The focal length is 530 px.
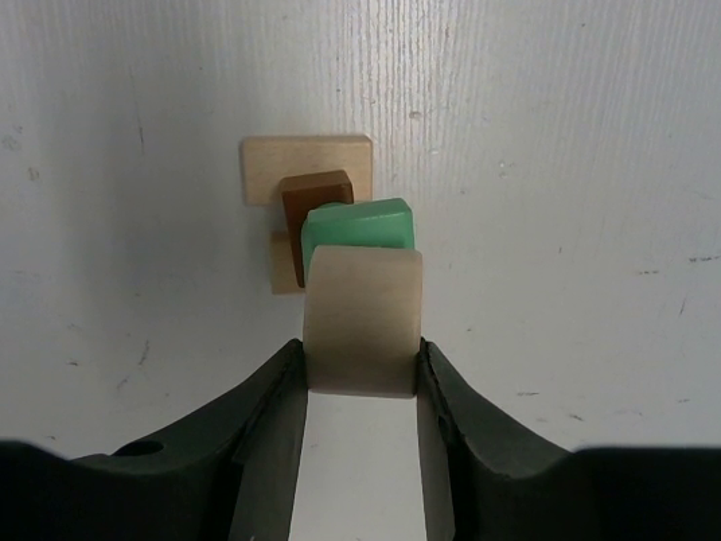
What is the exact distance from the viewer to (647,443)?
1.170 ft

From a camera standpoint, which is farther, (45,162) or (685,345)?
(685,345)

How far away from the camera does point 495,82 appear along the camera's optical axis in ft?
0.847

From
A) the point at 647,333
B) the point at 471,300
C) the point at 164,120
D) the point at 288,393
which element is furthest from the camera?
the point at 647,333

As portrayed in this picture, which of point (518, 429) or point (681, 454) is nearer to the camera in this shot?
point (681, 454)

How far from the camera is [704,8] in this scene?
0.256 meters

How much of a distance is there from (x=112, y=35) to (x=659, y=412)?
0.387 meters

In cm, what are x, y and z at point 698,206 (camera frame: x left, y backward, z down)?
(-19.5, -29.5, -3.7)

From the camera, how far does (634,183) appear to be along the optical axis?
0.285 m

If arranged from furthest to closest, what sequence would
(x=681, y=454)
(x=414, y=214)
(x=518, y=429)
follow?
(x=414, y=214), (x=518, y=429), (x=681, y=454)

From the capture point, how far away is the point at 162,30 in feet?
0.770

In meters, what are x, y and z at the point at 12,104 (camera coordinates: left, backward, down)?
(0.151, -0.238, -0.072)

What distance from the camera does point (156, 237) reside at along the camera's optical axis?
0.266 m

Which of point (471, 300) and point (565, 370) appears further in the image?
point (565, 370)

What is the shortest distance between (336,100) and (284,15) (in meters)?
0.042

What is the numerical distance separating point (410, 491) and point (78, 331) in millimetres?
225

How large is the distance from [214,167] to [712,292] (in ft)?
0.993

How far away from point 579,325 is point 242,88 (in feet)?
0.756

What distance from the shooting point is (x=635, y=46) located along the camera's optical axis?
0.259 meters

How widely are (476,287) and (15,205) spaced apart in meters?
0.235

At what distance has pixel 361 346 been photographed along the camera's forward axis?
0.140m

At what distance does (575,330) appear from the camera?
1.032 ft

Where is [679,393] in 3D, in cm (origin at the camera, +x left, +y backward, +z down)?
(-21.8, -34.3, 8.4)
